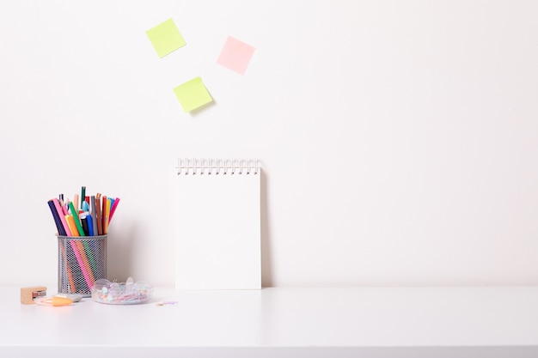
Edge to edge, how wide is the metal mesh pencil holder? Give it in metres. Just the number. Answer: 0.08
Length of the metal spiral binding? Give it in metres. Just the number. Answer: 0.14
Not the length, the width: how wide is the spiral notepad? Give it in metres. Just the number. Answer: 0.14
How far should the jaws open to grab the yellow-green sticky note @ 166,38? Give it in metres. Just the number. Answer: 0.06
From end to end, how long is the spiral notepad? Give it in metres. Just the number. Answer: 0.21
